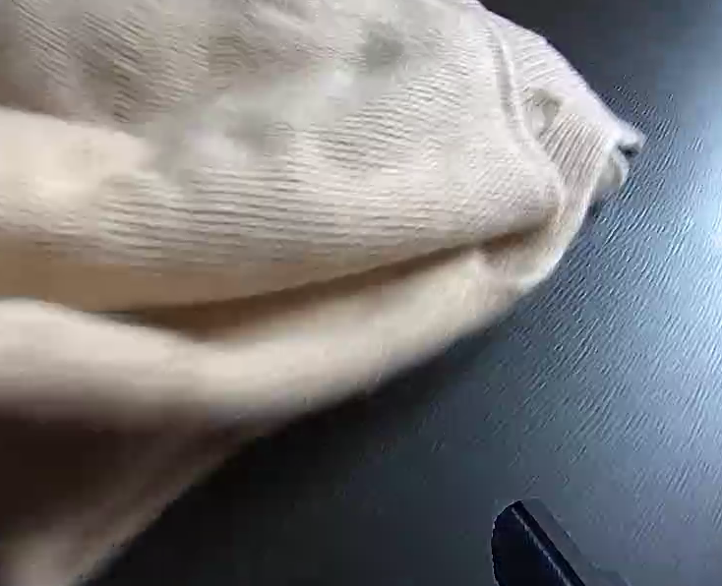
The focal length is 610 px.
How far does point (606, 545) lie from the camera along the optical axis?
0.170m

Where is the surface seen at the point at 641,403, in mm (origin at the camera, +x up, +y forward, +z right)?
(-38, 199, 102)

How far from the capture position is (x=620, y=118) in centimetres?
28.8

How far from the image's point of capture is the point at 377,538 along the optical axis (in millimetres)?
171

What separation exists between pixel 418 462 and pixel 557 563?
92 mm

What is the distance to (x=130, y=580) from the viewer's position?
0.158 meters

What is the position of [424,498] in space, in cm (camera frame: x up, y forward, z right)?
(-6.2, 17.9, 2.1)

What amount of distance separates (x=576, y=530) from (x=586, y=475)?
1.9 cm

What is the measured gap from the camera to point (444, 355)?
20.8 centimetres

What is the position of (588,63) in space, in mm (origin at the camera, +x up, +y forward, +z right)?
(130, 315, 136)

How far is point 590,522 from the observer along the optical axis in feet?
0.572

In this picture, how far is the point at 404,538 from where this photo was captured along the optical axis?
0.563 feet

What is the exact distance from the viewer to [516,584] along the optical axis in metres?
0.109

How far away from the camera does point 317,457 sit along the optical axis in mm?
185

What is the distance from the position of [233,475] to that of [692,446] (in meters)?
0.160

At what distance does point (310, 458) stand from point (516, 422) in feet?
0.226

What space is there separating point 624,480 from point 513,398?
0.048 m

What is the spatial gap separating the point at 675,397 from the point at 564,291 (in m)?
0.059
